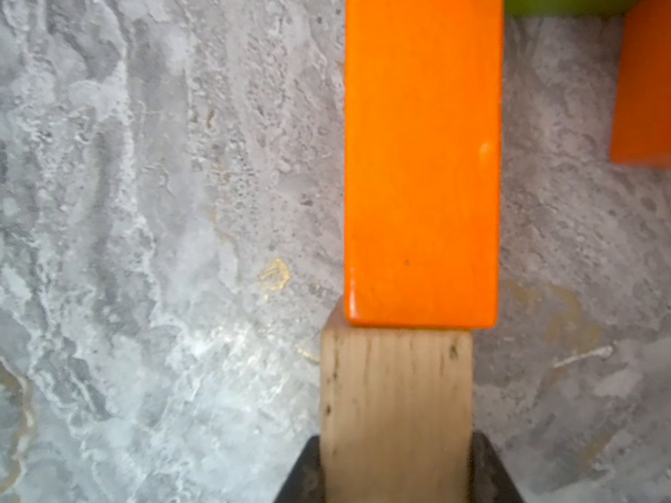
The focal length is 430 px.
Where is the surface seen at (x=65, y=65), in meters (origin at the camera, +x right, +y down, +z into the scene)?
(-0.069, -0.046, 0.121)

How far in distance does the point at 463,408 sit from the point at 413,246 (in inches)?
1.17

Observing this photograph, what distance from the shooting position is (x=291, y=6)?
10.7 centimetres

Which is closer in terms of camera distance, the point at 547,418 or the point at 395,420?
the point at 395,420

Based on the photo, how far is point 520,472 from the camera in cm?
10.8

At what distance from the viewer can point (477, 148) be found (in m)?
0.07

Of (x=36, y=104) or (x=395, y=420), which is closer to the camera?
(x=395, y=420)

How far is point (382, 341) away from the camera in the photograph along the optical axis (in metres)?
0.08

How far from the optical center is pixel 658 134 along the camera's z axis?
73 millimetres

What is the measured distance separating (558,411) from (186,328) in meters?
0.10

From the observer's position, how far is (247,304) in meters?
0.12

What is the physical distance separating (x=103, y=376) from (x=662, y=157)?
145 millimetres

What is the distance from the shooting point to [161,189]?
119 millimetres

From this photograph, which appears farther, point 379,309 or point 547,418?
point 547,418

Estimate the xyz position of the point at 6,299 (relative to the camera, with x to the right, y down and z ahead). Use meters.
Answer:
(-0.086, 0.011, 0.132)

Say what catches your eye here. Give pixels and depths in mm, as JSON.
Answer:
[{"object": "orange brick", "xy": [421, 155], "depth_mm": 77}, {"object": "plain tan block", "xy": [395, 410], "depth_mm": 82}]

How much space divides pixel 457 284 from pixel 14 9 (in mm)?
132

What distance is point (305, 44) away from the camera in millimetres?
108
